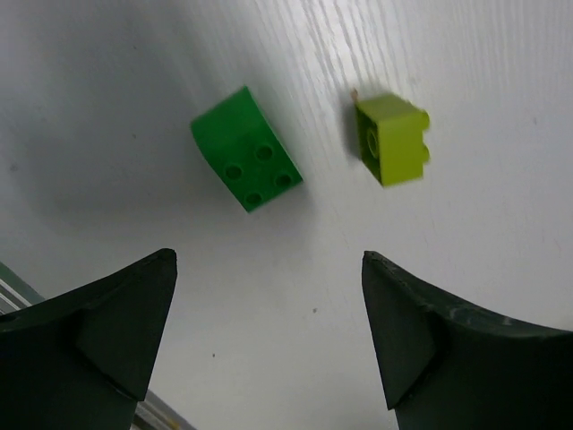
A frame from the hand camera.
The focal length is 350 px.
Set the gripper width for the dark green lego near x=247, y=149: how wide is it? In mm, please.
31 mm

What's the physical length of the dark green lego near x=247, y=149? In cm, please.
5.0 cm

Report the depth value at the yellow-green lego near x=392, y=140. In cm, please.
14.6 cm

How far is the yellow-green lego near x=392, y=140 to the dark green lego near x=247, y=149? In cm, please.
6.1 cm

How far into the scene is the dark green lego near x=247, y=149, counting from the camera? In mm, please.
153 mm

